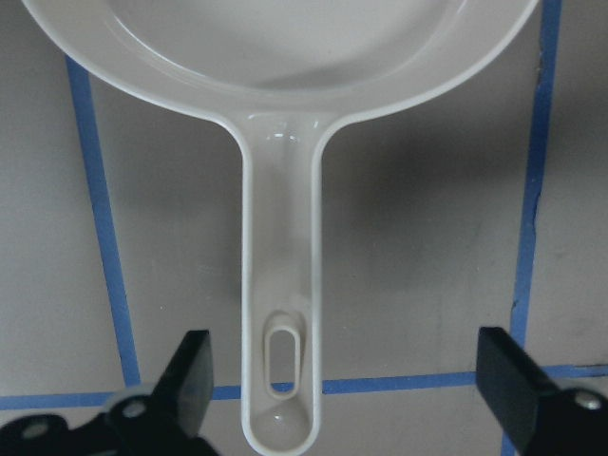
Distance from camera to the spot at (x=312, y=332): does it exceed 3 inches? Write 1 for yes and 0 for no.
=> 1
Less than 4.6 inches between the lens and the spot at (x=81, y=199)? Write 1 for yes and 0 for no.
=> 0
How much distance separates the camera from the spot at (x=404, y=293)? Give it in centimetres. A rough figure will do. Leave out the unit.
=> 26
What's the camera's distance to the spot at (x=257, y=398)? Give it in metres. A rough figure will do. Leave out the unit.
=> 0.18
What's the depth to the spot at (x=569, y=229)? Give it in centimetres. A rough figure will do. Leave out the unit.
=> 26
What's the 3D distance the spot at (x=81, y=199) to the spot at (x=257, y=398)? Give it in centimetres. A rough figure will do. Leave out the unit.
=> 15
